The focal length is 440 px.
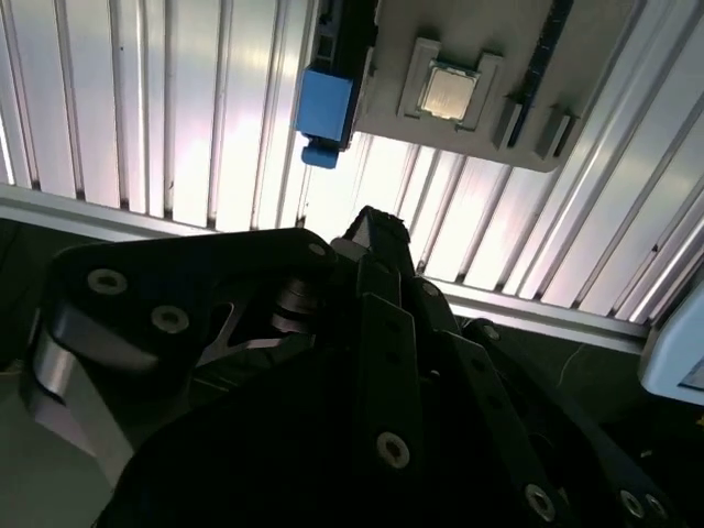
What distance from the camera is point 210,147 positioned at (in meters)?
0.36

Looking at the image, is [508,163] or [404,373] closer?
[404,373]

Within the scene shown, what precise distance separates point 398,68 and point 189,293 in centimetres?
28.5

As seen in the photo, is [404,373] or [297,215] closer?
[404,373]

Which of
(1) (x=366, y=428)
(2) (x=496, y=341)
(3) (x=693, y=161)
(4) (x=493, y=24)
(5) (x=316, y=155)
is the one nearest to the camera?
(1) (x=366, y=428)

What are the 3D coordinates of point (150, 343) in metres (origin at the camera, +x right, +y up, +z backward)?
(-0.031, -0.013, -0.068)

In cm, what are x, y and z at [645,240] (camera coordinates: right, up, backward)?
(26.6, 1.9, -38.9)

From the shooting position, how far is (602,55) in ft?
1.01

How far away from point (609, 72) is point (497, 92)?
8.4 cm

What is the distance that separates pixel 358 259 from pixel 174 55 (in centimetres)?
28.6

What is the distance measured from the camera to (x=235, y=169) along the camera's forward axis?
375 mm

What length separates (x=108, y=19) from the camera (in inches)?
12.53

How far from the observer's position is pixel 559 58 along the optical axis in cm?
30.8

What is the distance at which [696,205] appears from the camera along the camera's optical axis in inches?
14.50

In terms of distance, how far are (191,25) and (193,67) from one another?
0.095 feet

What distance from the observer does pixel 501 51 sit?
0.31 metres

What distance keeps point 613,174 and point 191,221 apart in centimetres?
36.9

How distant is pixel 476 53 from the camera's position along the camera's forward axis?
12.16 inches

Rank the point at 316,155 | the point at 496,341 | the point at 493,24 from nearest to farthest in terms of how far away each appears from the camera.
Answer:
the point at 496,341 < the point at 316,155 < the point at 493,24

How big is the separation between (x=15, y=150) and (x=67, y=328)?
1.340 ft

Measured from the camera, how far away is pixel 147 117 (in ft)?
1.17

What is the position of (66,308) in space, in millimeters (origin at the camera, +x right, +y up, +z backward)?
(-44, -7, -67)

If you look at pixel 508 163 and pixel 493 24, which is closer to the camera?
pixel 493 24
